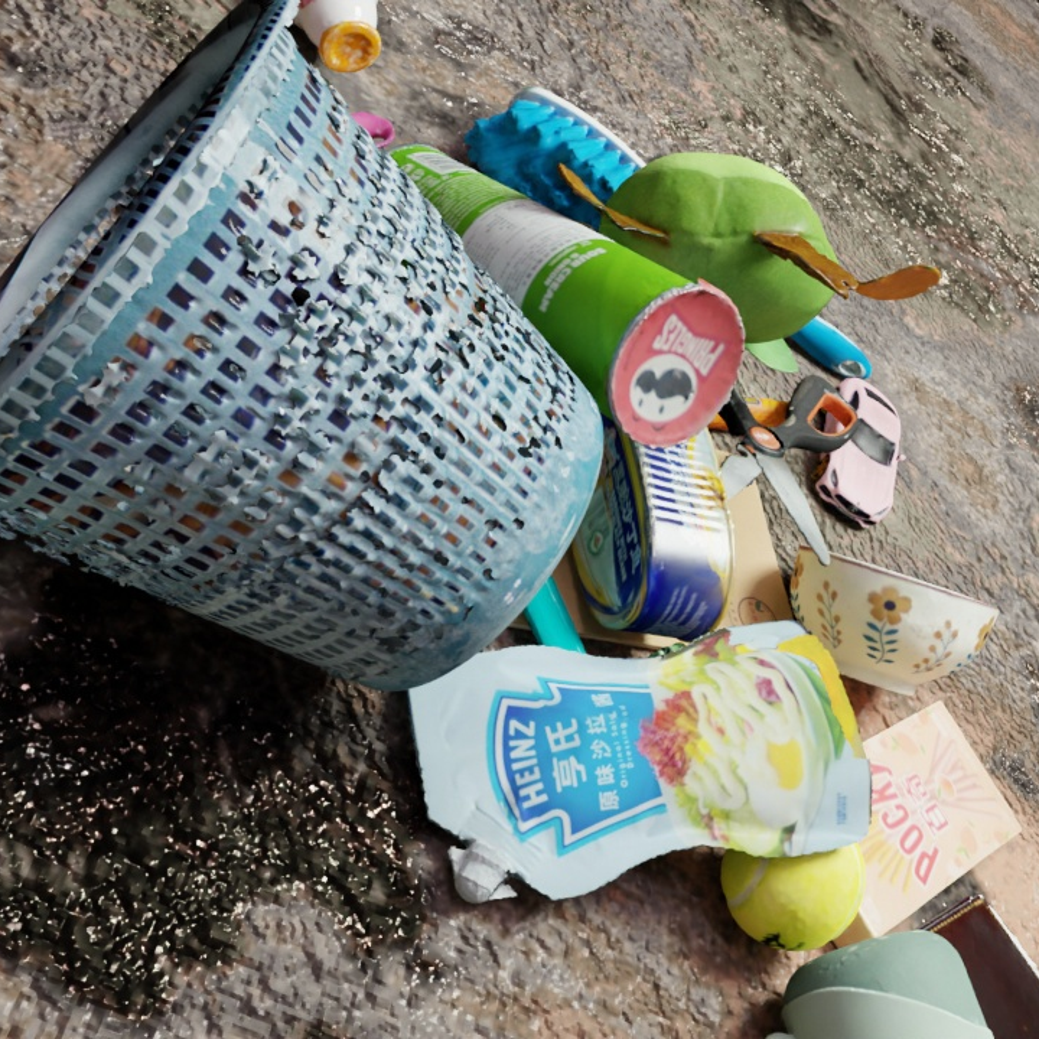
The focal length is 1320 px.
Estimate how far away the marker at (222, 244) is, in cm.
63.8
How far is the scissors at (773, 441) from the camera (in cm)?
76.2
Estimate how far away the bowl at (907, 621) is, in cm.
72.7
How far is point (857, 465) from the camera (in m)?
0.85
